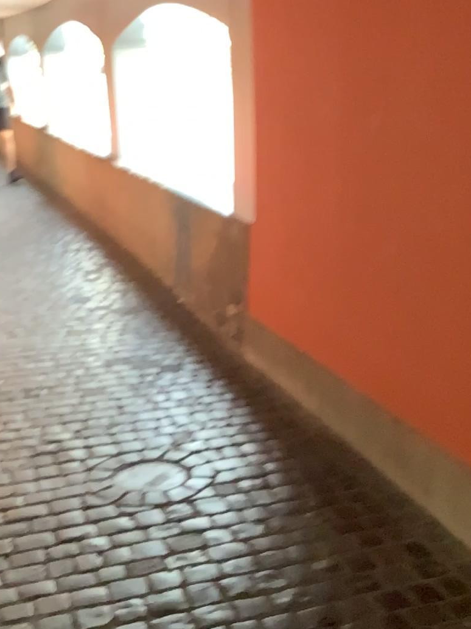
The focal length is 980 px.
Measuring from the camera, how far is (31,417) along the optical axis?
12.6 ft

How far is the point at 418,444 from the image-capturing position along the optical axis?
317cm

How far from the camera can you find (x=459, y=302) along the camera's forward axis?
9.25ft

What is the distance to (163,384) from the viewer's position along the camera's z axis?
419 centimetres

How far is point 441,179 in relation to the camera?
2.84 metres

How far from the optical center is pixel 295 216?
3.97 meters

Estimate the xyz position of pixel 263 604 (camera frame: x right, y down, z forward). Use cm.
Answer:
(7, 76, 257)

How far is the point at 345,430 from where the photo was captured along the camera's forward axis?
11.7 feet

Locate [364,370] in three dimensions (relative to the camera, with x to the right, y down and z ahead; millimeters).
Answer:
(458, 202, 3484)

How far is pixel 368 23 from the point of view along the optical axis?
10.3 ft

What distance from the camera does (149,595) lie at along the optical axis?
2.62 meters

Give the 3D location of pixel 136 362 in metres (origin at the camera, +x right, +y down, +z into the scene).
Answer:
(-0.46, 0.22, 4.50)
